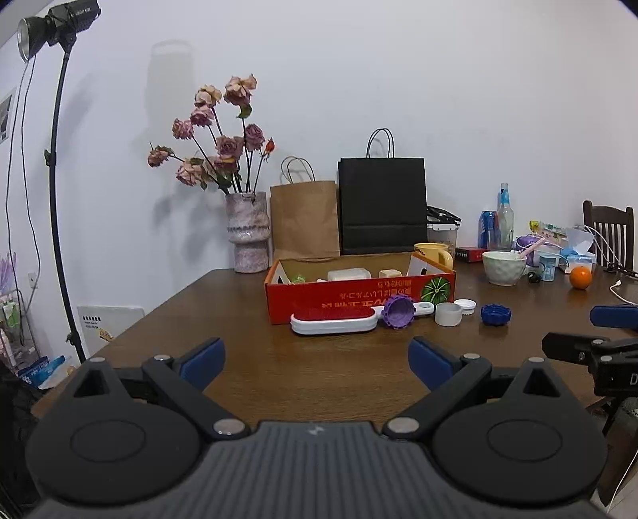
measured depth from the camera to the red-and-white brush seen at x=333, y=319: 44 centimetres
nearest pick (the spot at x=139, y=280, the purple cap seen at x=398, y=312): The purple cap seen at x=398, y=312
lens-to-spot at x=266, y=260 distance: 92 centimetres
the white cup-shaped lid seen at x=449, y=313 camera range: 44 centimetres
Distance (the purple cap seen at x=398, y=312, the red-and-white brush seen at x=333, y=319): 10 centimetres
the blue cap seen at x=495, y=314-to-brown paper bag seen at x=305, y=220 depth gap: 48 centimetres
